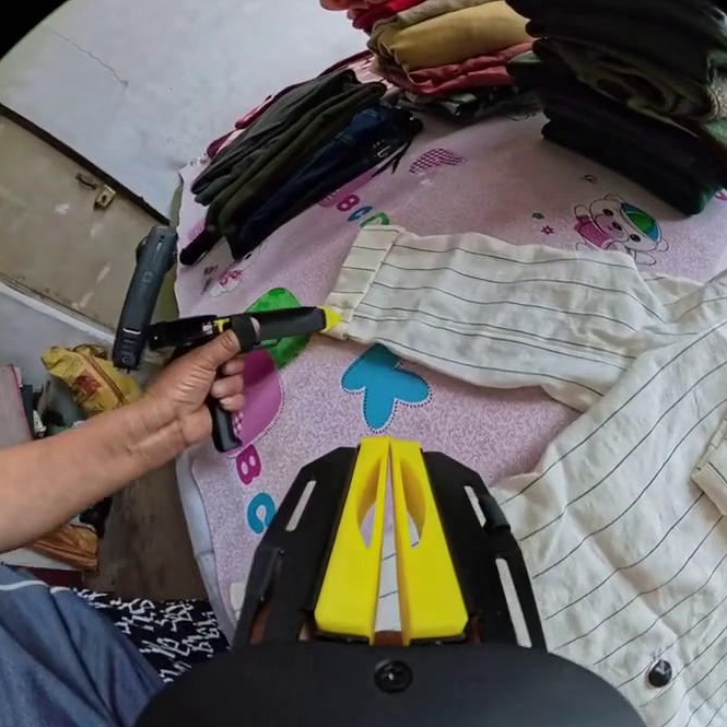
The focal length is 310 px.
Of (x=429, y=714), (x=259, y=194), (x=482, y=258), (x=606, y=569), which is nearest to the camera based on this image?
(x=429, y=714)

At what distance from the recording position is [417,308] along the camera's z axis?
1.235 feet

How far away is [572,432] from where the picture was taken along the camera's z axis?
0.744 feet

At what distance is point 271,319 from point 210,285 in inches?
15.31

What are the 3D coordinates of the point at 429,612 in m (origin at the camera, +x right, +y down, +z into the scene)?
(0.013, 0.051, 0.049)

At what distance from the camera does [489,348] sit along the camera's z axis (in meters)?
0.316

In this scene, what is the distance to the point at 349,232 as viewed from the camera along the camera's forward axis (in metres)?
0.522

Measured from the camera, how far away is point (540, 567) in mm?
190

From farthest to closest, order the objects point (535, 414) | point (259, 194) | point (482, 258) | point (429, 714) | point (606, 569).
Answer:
point (259, 194)
point (482, 258)
point (535, 414)
point (606, 569)
point (429, 714)

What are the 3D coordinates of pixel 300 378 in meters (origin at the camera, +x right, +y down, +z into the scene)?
(-0.085, 0.019, 0.410)

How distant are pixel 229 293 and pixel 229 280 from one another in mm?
41

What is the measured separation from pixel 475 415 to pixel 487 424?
16 mm

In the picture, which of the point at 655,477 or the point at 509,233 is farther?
the point at 509,233

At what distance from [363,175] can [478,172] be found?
0.234 metres

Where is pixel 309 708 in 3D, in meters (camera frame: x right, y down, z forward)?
(-0.010, 0.053, 0.028)

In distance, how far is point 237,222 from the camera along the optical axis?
1.865 feet

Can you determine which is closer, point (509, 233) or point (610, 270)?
point (610, 270)

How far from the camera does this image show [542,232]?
39.1 cm

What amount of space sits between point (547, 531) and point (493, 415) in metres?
0.126

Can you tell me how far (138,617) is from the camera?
0.239 meters

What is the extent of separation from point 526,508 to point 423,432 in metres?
0.132

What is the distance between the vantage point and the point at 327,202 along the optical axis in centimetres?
60.0

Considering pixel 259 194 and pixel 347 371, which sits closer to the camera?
pixel 347 371
